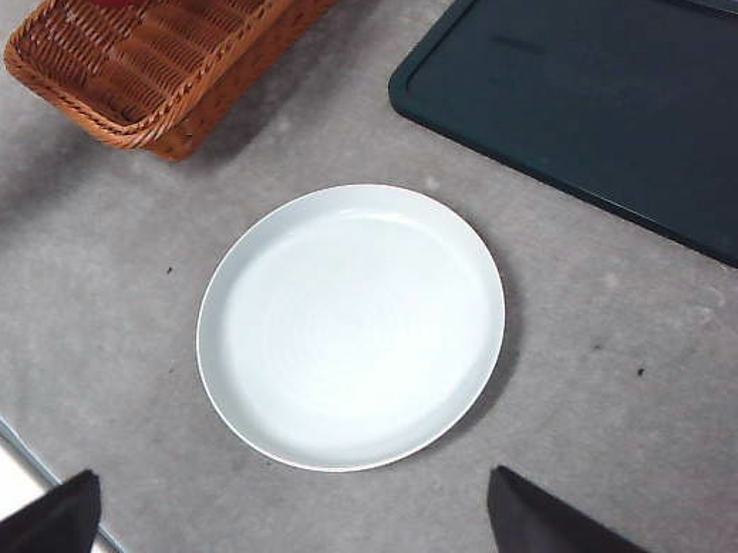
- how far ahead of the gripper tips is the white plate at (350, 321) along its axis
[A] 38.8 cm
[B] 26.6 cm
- [B] 26.6 cm
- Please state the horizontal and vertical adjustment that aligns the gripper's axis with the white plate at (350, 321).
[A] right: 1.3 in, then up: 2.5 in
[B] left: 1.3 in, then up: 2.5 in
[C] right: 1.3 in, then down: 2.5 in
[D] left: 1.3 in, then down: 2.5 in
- [C] right: 1.3 in, then down: 2.5 in
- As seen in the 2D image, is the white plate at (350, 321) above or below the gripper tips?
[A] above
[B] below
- [A] above
